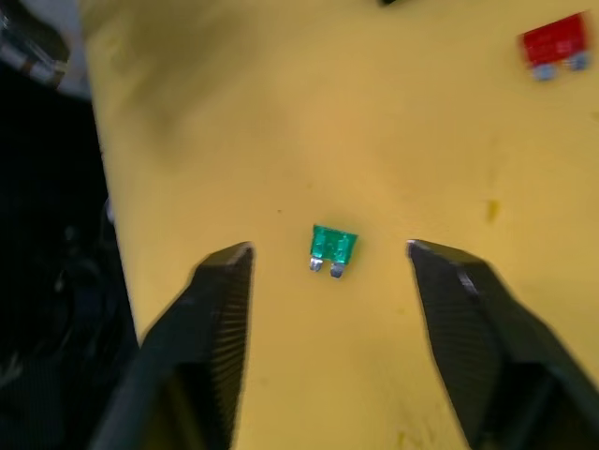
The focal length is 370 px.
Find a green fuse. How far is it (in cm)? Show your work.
Position in the image: (331, 244)
Endpoints: (311, 247), (350, 257)
Size in the image = sqrt((350 - 311)**2 + (257 - 247)**2) = 40 px
Actual size ~ 1.7 cm
Depth = focal length * actual size / size in the image = 370 * 1.7 / 40 = 15.7 cm
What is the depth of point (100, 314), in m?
0.284
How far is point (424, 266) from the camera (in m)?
0.095
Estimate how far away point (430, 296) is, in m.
0.090
